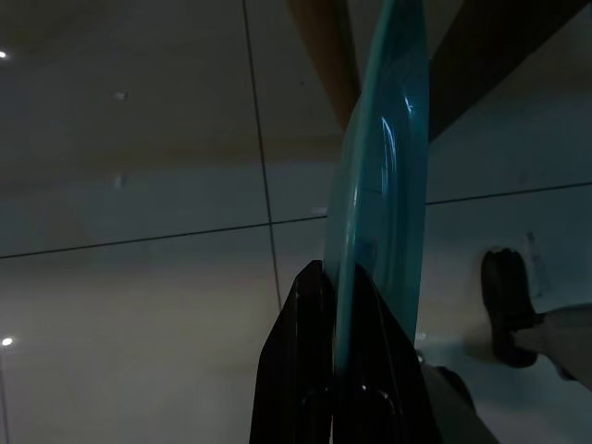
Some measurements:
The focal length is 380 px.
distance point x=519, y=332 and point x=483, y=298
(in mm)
About 81 millimetres, straight-line.
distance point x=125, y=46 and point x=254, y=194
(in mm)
About 478 millimetres, straight-line.
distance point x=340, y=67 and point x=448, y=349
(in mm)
About 511 millimetres, straight-line.
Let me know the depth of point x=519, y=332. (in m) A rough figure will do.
Roughly 0.56 metres.
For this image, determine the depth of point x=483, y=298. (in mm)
Close to 629 millimetres.
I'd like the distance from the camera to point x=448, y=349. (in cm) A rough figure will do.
Point x=448, y=349 sits about 63 centimetres away.
